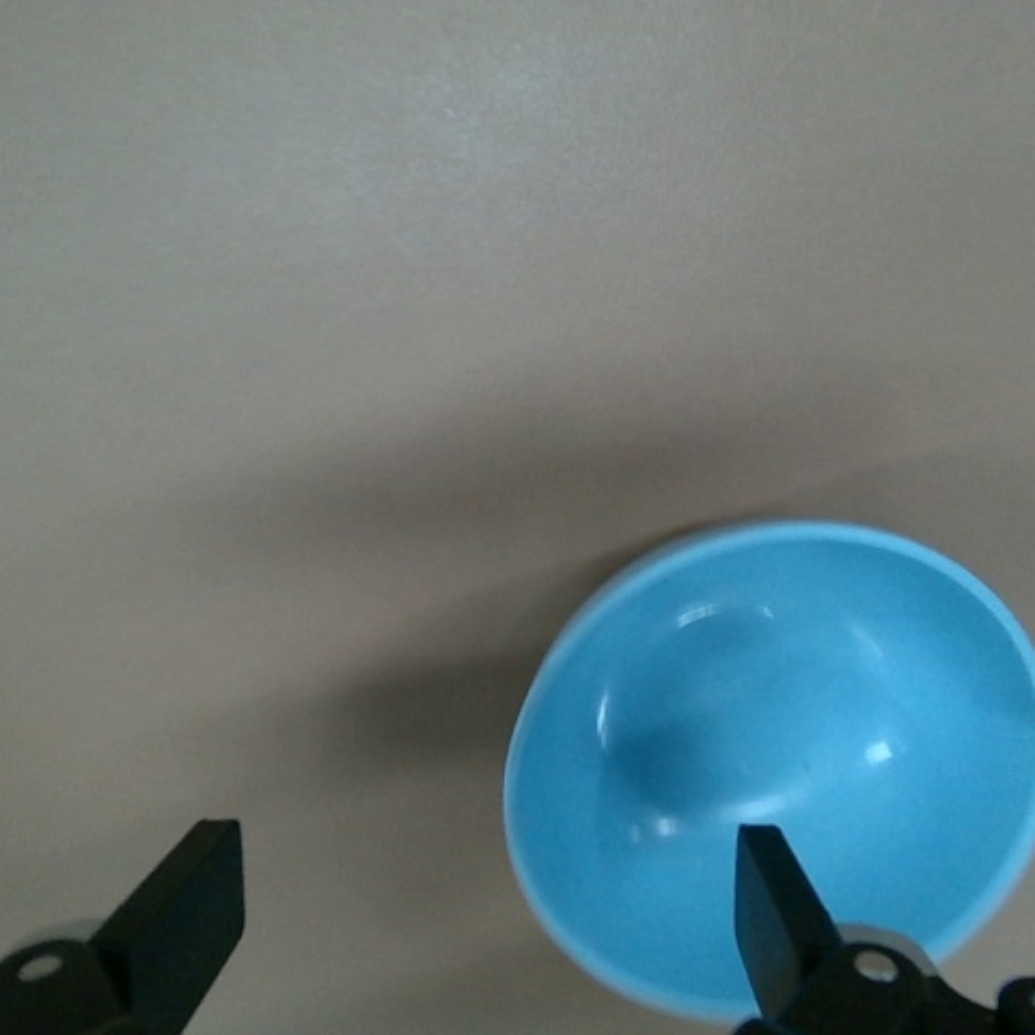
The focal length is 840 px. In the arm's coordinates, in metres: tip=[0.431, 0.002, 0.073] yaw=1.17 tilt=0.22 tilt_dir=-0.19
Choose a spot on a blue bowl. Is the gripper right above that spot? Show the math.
Blue bowl: at (824, 680)
Where the gripper would land: (495, 654)
Error right in the picture ≈ 0.097 m
Error up in the picture ≈ -0.010 m
Picture right, in the arm's axes = (cos(yaw), sin(yaw)) = (cos(1.17), sin(1.17)) = (0.390, 0.921)
Picture up, in the arm's axes = (-sin(yaw), cos(yaw)) = (-0.921, 0.390)
Move = error right × picture right + error up × picture up = 0.097 × (0.390, 0.921) + (-0.010) × (-0.921, 0.390) = (0.047, 0.085) m
Goal = tip + move = (0.431, 0.002) + (0.047, 0.085) = (0.478, 0.087) m
Length of the move = √(0.047² + 0.085²) = 0.097 m
Lined up (within 0.02 m)? 0.097 ≥ 0.02, so no
